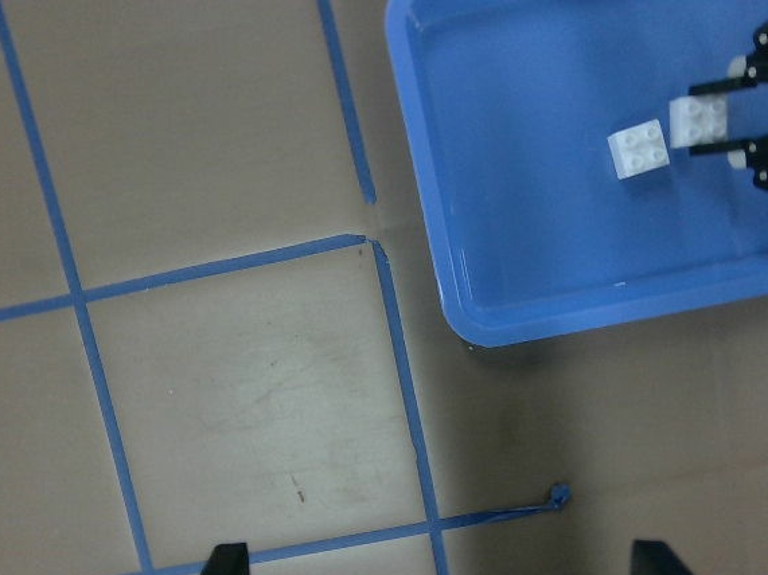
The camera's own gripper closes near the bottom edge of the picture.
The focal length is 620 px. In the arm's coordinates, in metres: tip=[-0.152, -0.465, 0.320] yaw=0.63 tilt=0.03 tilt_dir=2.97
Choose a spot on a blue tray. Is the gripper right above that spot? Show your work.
Blue tray: pixel (515, 87)
Where the gripper would land: (422, 358)
Error right in the image ≈ 0.073 m
Error up in the image ≈ 0.203 m
Image right, in the arm's axes = (cos(yaw), sin(yaw)) = (cos(0.63), sin(0.63)) = (0.808, 0.589)
Image up, in the arm's axes = (-sin(yaw), cos(yaw)) = (-0.589, 0.808)
Move = error right * image right + error up * image up = 0.073 * (0.808, 0.589) + 0.203 * (-0.589, 0.808) = (-0.061, 0.207) m
Goal = tip + move = (-0.152, -0.465) + (-0.061, 0.207) = (-0.213, -0.258) m
Distance to move = sqrt((-0.061)^2 + 0.207^2) = 0.216 m
Lined up (within 0.02 m)? 0.216 >= 0.02, so no
